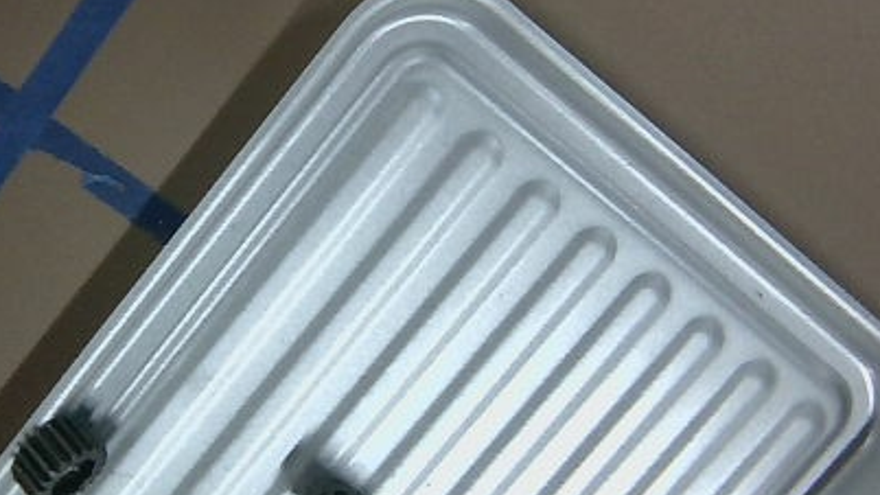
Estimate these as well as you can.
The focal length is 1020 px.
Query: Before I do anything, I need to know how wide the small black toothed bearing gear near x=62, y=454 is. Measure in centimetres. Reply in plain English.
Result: The estimated width of the small black toothed bearing gear near x=62, y=454 is 2.0 centimetres.
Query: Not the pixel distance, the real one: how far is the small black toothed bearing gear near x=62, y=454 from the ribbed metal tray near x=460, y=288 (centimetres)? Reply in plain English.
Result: From the small black toothed bearing gear near x=62, y=454 to the ribbed metal tray near x=460, y=288 it is 10.8 centimetres.
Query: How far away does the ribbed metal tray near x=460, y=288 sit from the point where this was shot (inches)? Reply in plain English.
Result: In this image, the depth of the ribbed metal tray near x=460, y=288 is roughly 10.4 inches.
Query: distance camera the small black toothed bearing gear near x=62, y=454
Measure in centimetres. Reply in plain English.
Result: The small black toothed bearing gear near x=62, y=454 is at a depth of 24.6 centimetres.
